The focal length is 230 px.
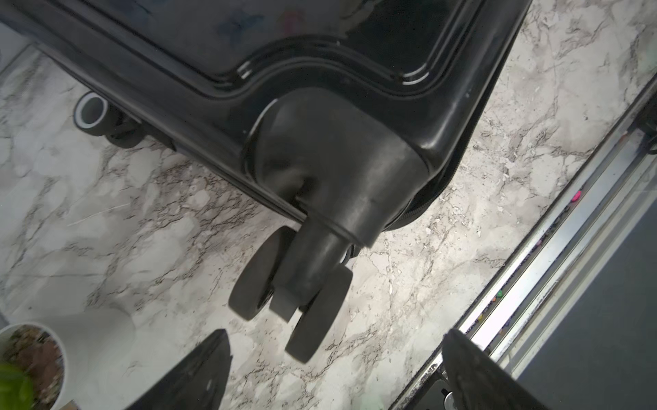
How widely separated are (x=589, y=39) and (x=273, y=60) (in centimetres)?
49.6

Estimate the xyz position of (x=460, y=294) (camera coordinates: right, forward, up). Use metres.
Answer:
(0.173, 0.306, -0.108)

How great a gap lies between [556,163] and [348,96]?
38.5 centimetres

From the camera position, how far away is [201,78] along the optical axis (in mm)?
98

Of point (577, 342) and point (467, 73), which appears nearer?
point (467, 73)

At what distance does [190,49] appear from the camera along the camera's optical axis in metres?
0.099

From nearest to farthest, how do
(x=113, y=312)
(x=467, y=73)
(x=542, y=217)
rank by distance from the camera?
(x=467, y=73) → (x=113, y=312) → (x=542, y=217)

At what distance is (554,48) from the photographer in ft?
1.092

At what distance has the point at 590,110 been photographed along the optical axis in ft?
1.061

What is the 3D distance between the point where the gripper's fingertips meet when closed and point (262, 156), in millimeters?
77

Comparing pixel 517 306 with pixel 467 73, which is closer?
pixel 467 73

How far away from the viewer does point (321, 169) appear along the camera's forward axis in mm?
92

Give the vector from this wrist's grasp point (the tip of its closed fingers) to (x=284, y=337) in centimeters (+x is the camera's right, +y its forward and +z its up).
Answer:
(-6.1, 20.7, -10.9)

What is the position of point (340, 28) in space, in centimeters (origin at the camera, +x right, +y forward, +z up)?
(0.4, 9.1, 6.7)

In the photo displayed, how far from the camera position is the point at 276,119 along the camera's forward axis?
91 millimetres

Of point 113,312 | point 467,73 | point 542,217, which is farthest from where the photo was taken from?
point 542,217

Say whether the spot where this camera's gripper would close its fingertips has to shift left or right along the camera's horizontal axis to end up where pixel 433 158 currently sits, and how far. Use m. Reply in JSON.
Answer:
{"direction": "right", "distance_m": 0.039}

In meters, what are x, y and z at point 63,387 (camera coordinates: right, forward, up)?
(-0.253, 0.216, -0.159)

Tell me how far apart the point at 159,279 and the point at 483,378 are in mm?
372

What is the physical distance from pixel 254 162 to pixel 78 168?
0.400 metres

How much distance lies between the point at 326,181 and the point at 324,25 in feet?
0.194

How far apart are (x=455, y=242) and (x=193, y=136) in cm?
32.0

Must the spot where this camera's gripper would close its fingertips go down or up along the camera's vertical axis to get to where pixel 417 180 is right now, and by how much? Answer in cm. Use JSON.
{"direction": "up", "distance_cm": 6.1}

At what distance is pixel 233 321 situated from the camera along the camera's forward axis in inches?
12.00

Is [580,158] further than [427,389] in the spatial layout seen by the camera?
Yes

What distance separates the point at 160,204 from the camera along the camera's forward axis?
1.052 feet

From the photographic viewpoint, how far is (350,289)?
0.306 meters
